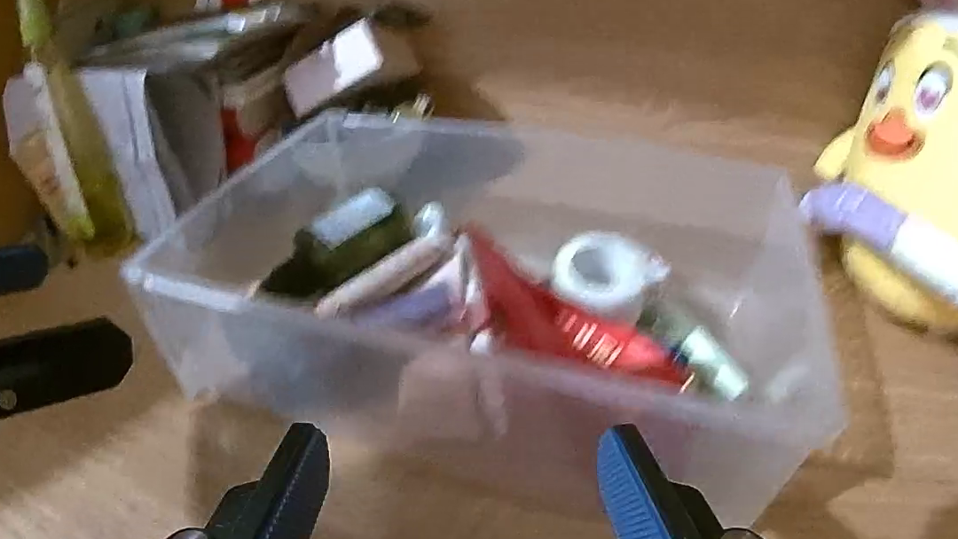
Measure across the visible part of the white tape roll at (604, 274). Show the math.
True span ≈ 4.0 cm
Edges: (559, 250), (646, 293)
Span in the image = √((646 − 559)² + (293 − 250)²) = 97 px
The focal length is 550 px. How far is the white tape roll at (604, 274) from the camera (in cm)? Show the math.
Distance = focal length × true span ÷ span in the image = 550 × 4.0 ÷ 97 = 22.7 cm
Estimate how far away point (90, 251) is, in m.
0.358
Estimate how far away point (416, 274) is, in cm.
27.5
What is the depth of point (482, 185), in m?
0.297
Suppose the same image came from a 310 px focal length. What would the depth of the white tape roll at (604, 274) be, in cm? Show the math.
Distance = focal length × true span ÷ span in the image = 310 × 4.0 ÷ 97 = 12.8 cm
